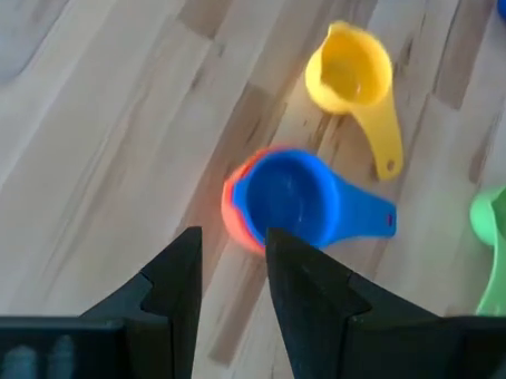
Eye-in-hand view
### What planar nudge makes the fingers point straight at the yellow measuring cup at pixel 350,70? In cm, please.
I'd say 12.9 cm to the right and 3.7 cm up.

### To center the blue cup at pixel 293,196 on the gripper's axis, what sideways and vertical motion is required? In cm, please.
To center the blue cup at pixel 293,196 on the tool axis, the gripper moves 6.3 cm to the right and 5.9 cm down.

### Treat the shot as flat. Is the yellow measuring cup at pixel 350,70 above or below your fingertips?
The yellow measuring cup at pixel 350,70 appears above the fingertips in the shot.

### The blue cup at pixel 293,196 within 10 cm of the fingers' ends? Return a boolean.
False

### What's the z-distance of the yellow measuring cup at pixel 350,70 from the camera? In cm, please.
Depth: 34.7 cm.

